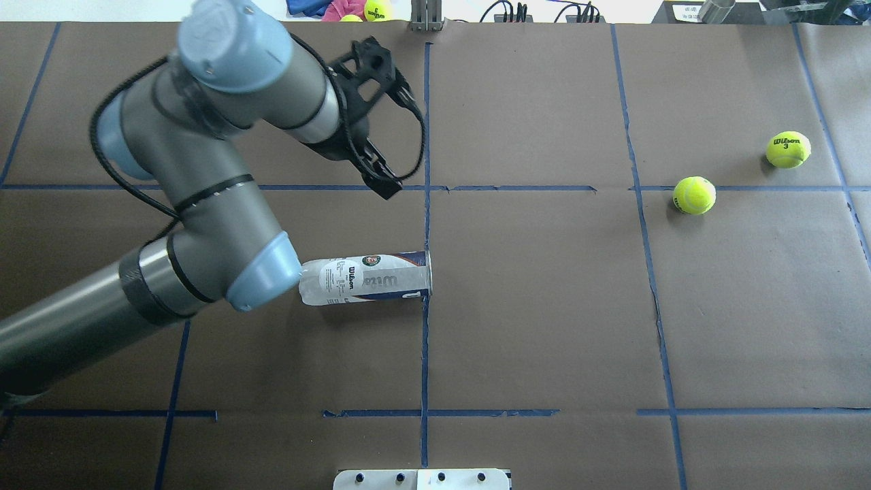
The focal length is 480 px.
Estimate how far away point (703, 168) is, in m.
0.92
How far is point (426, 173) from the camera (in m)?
0.91
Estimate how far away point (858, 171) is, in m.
0.92
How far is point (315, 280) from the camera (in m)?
0.76
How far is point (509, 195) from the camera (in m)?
0.90
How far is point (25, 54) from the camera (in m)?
0.99
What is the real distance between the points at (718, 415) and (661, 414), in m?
0.09
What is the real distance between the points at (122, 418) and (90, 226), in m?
0.35
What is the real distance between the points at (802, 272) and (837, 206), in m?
0.16
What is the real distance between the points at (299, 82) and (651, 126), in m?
0.77
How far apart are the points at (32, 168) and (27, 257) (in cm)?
18.4
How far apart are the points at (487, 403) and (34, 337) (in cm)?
58.1
